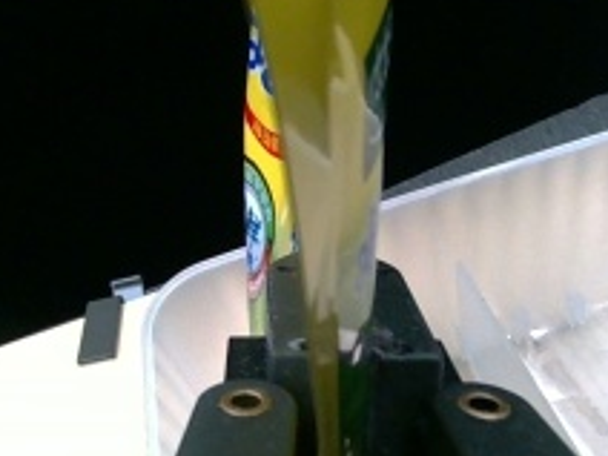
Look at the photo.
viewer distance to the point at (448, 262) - 9.5 inches
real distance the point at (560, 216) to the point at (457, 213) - 1.7 inches
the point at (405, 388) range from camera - 2.9 inches
